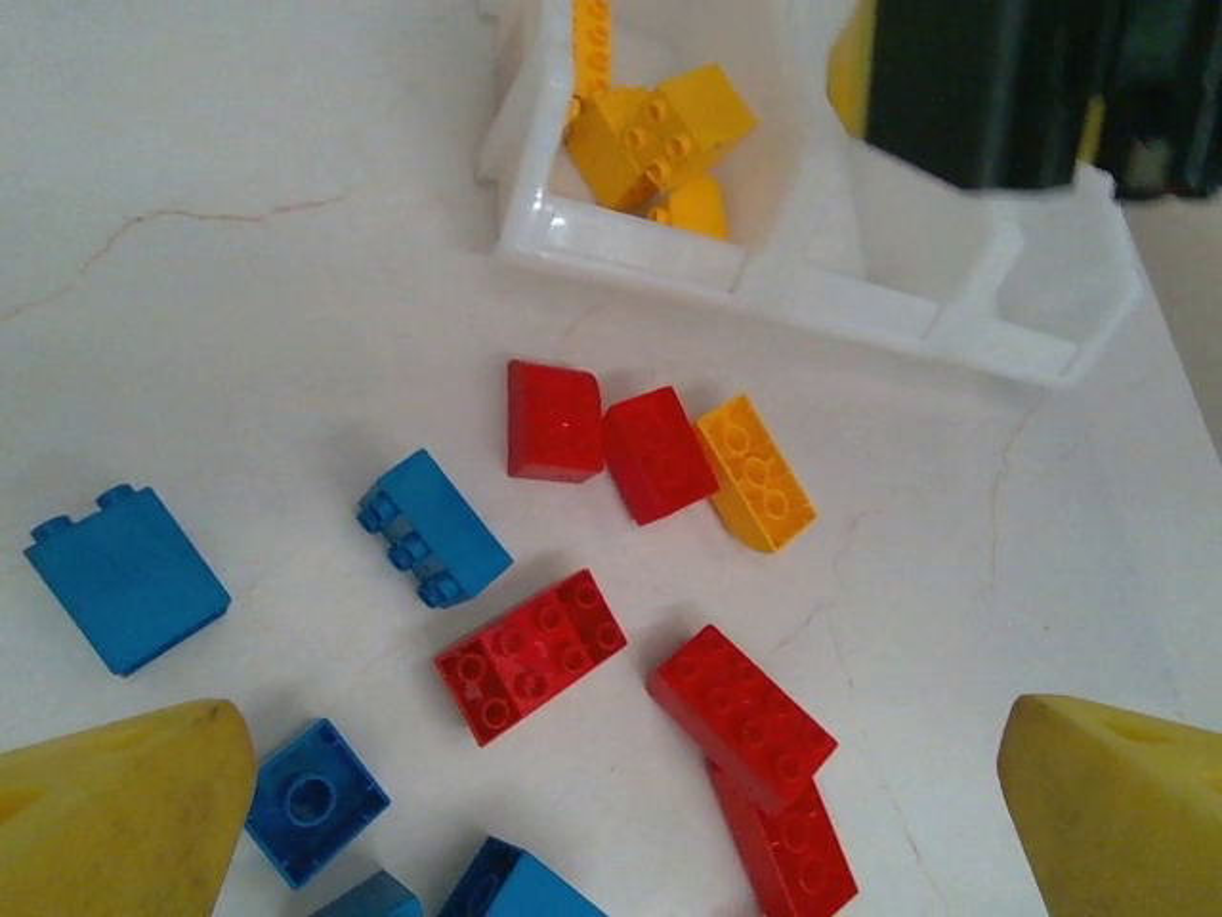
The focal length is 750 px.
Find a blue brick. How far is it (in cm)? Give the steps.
Position in the image: (125, 572)
Edge pixels: (87, 519), (176, 643)
Apparent span = √((176 − 87)² + (643 − 519)²) = 153 px
Real span ≈ 3.9 cm
Distance = focal length × real span / apparent span = 750 × 3.9 / 153 = 19.1 cm
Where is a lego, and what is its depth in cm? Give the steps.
Position in the image: (443, 543)
Edge pixels: (384, 476), (477, 593)
Apparent span = √((477 − 384)² + (593 − 476)²) = 149 px
Real span ≈ 4.6 cm
Distance = focal length × real span / apparent span = 750 × 4.6 / 149 = 23.2 cm
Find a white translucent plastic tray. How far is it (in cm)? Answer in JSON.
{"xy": [854, 247], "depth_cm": 42.6}
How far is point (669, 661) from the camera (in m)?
0.277
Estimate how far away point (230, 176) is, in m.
0.266
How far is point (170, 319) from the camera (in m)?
0.244
